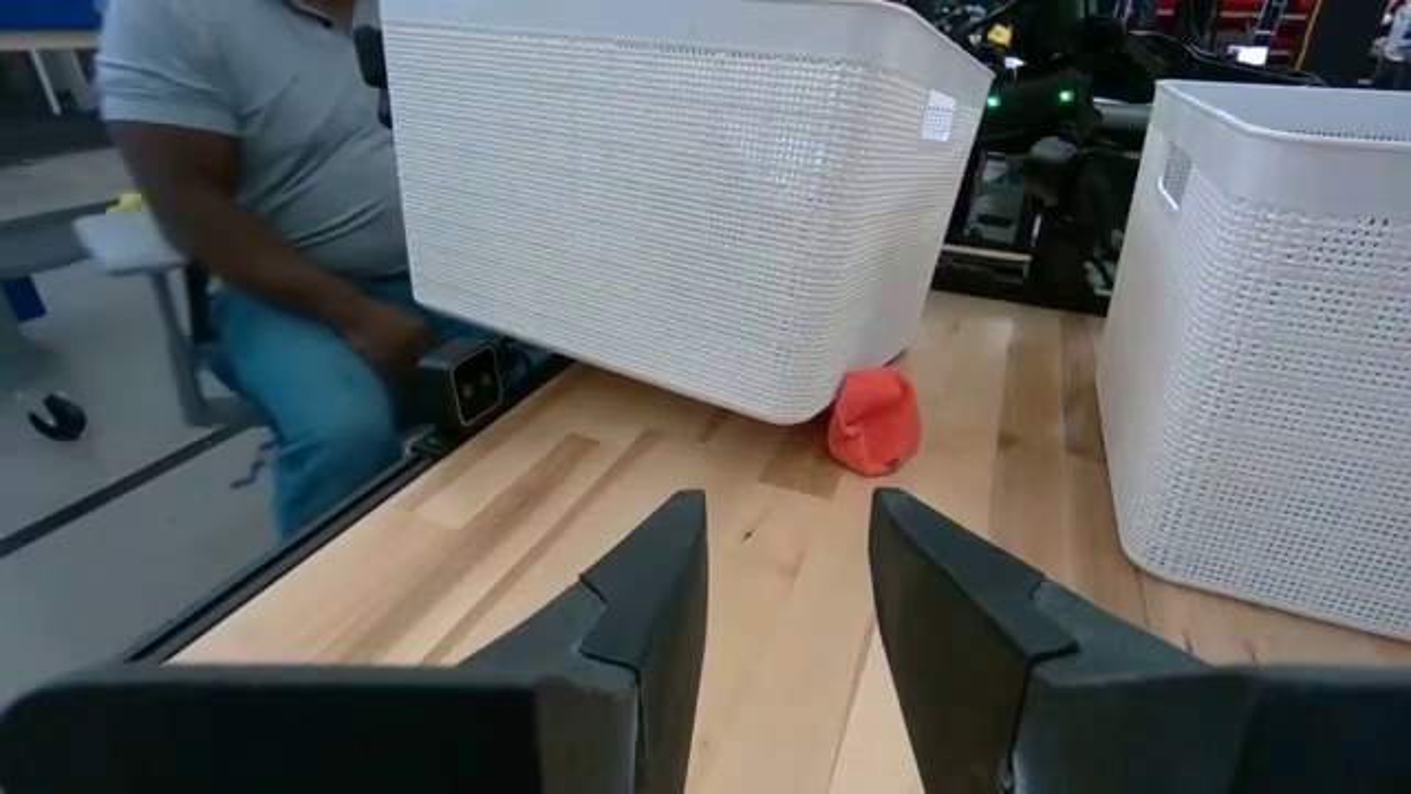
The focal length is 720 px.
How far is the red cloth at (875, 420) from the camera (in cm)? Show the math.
Actual size ≈ 6.7 cm
Opposite edges: (875, 369), (875, 475)
Size in pixels = 475 - 369 = 106 px
Depth = focal length × actual size / size in pixels = 720 × 6.7 / 106 = 45.5 cm
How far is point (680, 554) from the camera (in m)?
0.082
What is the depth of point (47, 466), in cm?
185.7
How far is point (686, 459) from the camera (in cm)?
45.1
